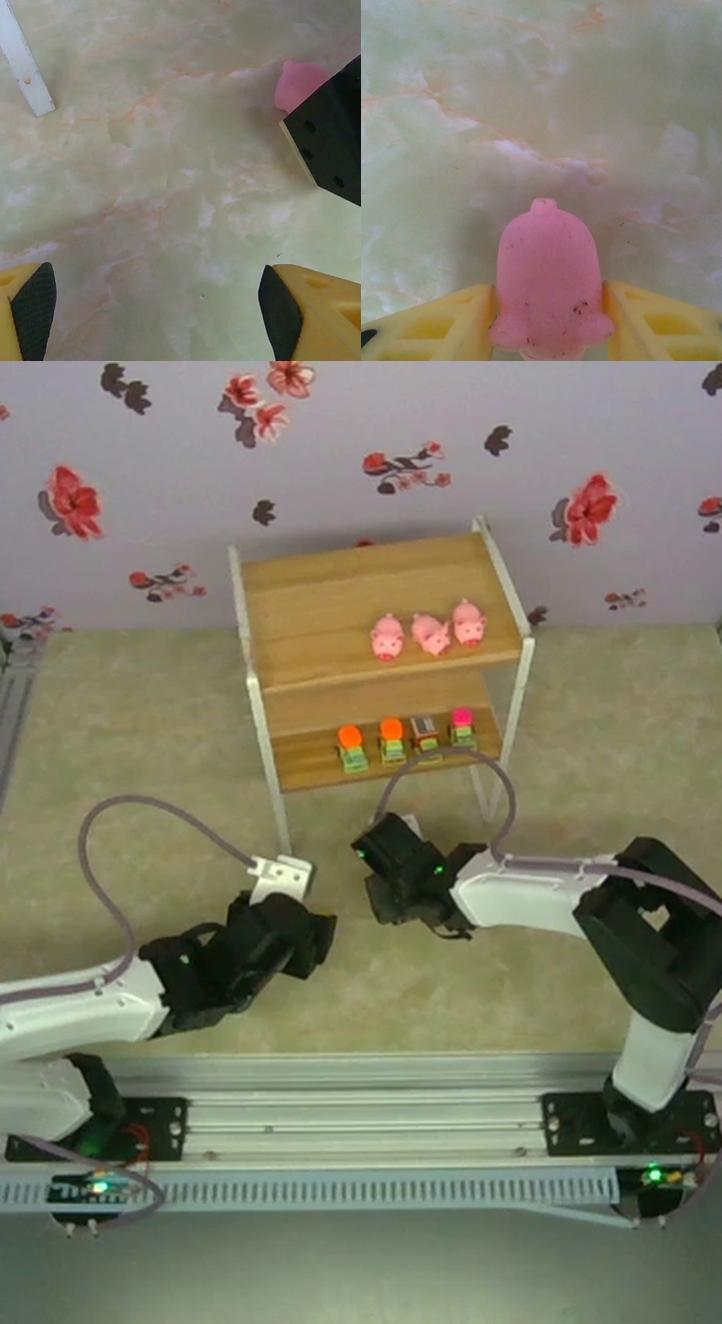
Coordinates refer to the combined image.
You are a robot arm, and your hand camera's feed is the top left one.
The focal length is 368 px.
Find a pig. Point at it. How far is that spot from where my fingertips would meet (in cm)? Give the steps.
Where the fingertips would meet: pixel (159, 258), depth ≈ 9.5 cm
Pig: pixel (297, 84), depth ≈ 19.8 cm
Ahead = object depth − fingertip depth = 19.8 − 9.5 = 10.3 cm
Right of the fingertips ≈ 7.6 cm
Down from the fingertips ≈ -6.2 cm
Straight-line distance = √(ahead² + right² + down²) = √(10.3² + 7.6² + (-6.2)²) = 14.2 cm
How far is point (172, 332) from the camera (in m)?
0.163
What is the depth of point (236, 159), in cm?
20.1
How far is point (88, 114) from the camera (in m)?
0.210
